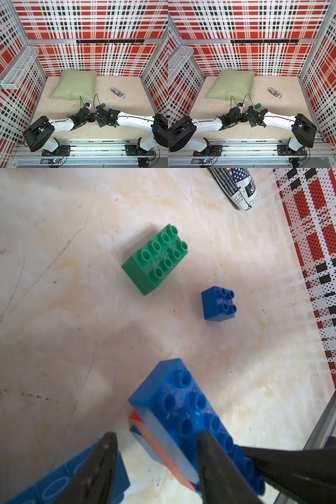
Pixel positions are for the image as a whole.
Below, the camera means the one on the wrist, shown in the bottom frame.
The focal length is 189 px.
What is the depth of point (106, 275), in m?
0.154
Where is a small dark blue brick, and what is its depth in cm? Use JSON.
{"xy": [218, 303], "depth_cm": 20.7}
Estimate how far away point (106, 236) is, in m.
0.160
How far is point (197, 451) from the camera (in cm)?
9.5
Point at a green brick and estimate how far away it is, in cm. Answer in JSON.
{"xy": [154, 258], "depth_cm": 16.3}
